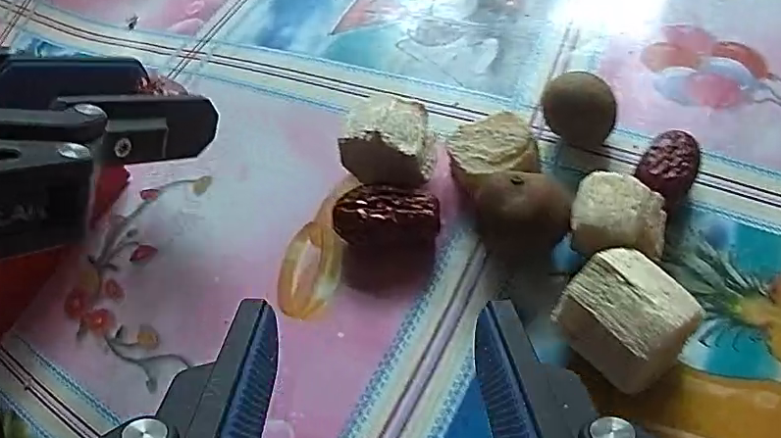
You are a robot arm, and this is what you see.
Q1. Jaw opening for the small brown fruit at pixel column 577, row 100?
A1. 0.023 m.

